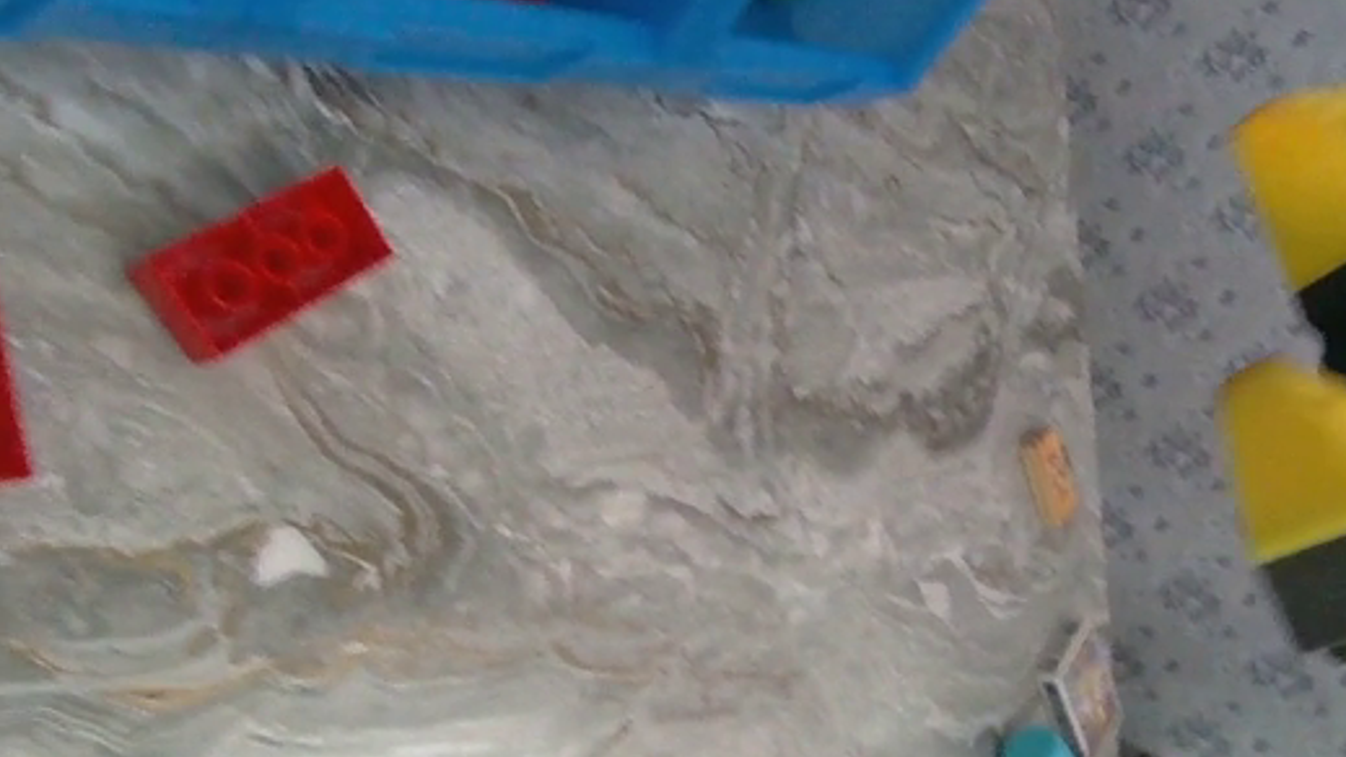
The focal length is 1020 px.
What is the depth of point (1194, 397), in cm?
78.8
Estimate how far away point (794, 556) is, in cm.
49.4
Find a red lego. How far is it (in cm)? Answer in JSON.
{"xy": [224, 286], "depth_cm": 28.4}
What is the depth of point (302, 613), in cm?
31.5
